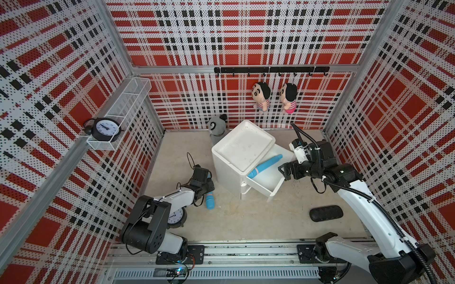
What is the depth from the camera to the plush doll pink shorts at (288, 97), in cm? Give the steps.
Real span ≈ 16.3 cm
Edge pixels: (288, 82), (288, 112)
Apparent span = 112 - 82 = 30 px
Focal length ≈ 170 px
Depth = focal length · real span / apparent span = 170 · 16.3 / 30 = 92.4 cm
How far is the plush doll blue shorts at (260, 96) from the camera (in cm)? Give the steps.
Real span ≈ 16.4 cm
Edge pixels: (260, 81), (260, 111)
Apparent span = 111 - 81 = 30 px
Depth = focal length · real span / apparent span = 170 · 16.4 / 30 = 92.9 cm
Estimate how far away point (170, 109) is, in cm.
114.3
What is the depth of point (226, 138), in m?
0.83
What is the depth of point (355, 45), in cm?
84.6
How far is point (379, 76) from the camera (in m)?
0.82
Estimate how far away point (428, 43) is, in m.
0.60
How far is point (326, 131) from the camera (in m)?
1.26
